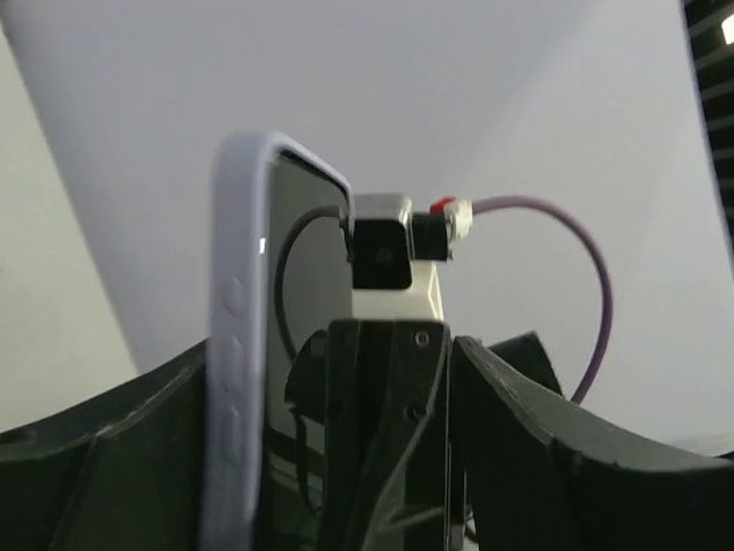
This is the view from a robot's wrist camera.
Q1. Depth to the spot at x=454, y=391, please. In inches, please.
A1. 5in

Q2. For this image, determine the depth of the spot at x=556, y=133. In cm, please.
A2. 80cm

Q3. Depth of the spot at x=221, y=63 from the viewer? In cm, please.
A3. 77cm

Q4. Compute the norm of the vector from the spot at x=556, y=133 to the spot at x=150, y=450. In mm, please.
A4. 822mm

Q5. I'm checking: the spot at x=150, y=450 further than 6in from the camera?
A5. nope

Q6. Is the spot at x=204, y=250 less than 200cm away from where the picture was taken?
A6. yep

